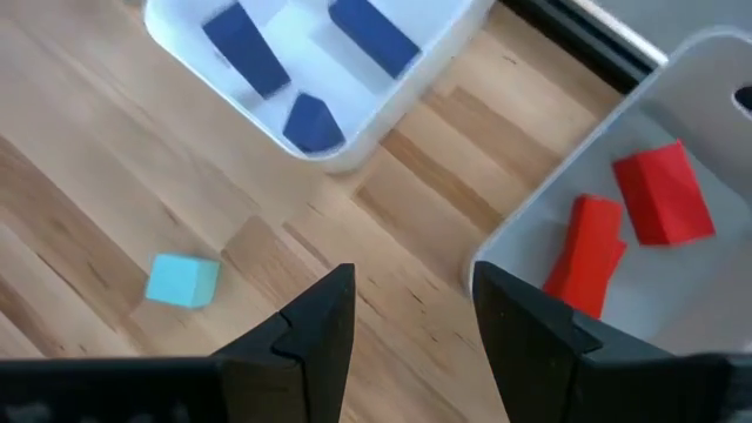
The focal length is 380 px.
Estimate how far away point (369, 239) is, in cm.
26.6
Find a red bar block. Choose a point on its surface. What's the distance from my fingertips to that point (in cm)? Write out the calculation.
Where the fingertips would meet: at (420, 278), depth ~ 10.9 cm
Red bar block: at (670, 215), depth ~ 23.1 cm
Ahead = object depth - fingertip depth = 23.1 - 10.9 = 12.2 cm
Right of the fingertips ~ 16.5 cm
Down from the fingertips ~ -1.7 cm
Distance = sqrt(ahead**2 + right**2 + down**2) = sqrt(12.2**2 + 16.5**2 + (-1.7)**2) = 20.6 cm
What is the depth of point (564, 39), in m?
0.27
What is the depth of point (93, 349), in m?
0.26
